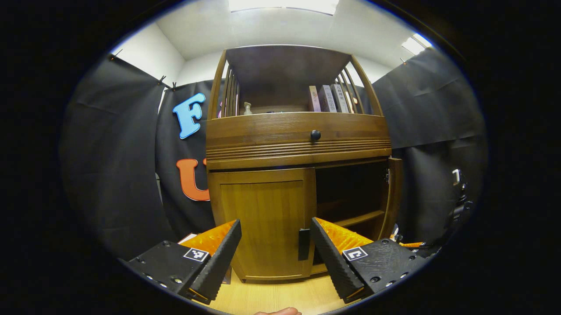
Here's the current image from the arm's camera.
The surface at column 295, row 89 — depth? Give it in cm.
Close to 71.2 cm.
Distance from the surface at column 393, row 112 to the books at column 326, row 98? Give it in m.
Straight line: 0.638 m.
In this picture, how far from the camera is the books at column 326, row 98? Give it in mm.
Somewhere near 565 mm.
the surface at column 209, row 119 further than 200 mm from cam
Yes.
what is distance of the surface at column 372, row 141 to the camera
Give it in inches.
Around 12.7 in.
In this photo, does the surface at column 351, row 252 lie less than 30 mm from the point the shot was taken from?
No.
